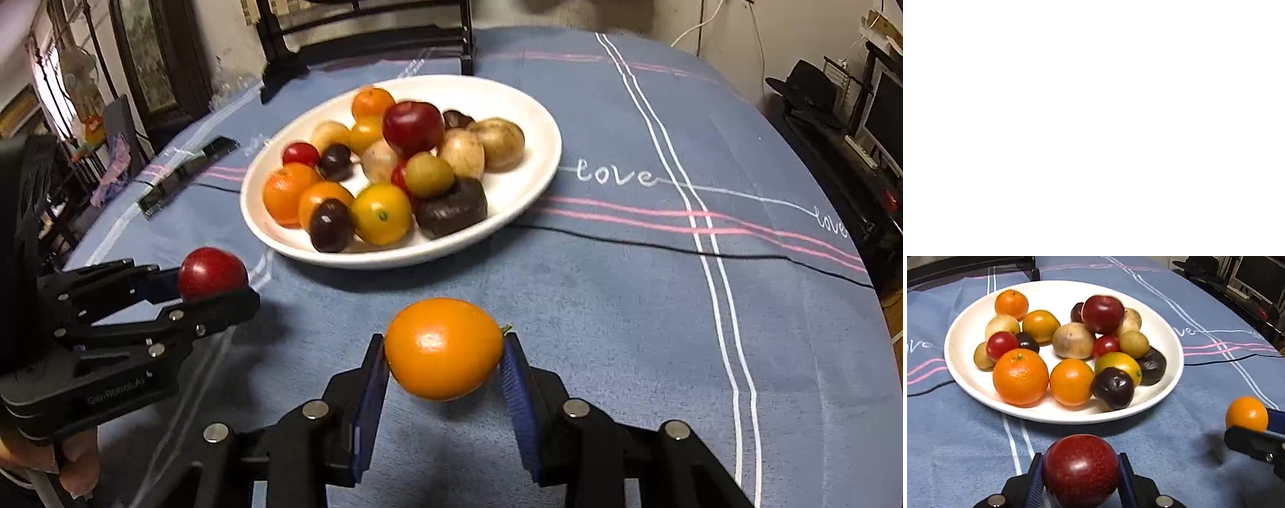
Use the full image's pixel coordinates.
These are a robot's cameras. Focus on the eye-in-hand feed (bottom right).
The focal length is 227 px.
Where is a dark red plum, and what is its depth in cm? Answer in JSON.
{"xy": [1080, 472], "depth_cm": 9.0}
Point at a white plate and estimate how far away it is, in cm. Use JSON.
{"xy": [1167, 340], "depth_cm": 24.3}
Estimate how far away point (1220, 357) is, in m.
0.275
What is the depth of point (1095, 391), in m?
0.159
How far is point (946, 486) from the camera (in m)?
0.131
